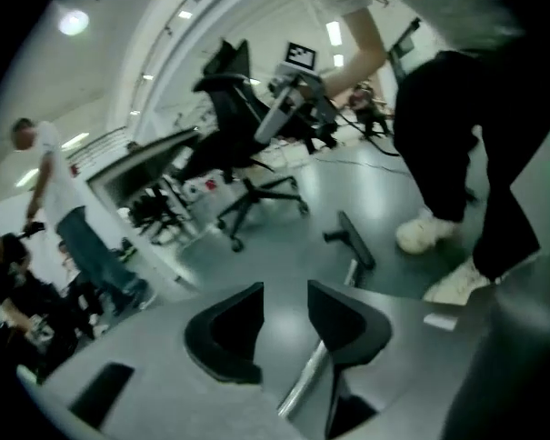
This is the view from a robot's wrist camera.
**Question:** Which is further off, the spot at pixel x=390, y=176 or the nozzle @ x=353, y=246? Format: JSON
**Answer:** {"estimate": "spot at pixel x=390, y=176"}

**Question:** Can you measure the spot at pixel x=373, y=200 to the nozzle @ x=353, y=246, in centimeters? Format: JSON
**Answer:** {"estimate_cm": 27.8}

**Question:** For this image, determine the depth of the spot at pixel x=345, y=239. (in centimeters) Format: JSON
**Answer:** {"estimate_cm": 41.8}

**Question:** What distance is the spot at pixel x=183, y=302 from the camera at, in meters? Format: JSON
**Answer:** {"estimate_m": 0.527}

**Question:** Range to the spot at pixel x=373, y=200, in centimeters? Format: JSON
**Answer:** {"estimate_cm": 51.3}

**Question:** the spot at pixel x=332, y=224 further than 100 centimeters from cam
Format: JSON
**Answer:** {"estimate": false}

